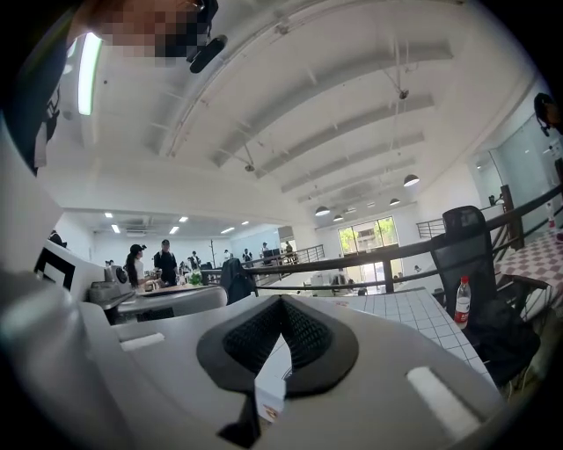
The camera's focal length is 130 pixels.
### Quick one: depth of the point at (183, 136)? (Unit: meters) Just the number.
2.10

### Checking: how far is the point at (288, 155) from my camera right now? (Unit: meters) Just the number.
3.69

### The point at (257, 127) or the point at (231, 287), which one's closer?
point at (231, 287)

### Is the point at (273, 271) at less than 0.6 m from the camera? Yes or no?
no

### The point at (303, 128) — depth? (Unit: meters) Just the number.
2.81

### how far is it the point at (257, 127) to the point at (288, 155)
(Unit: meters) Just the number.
1.47

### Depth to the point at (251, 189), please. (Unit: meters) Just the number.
4.36

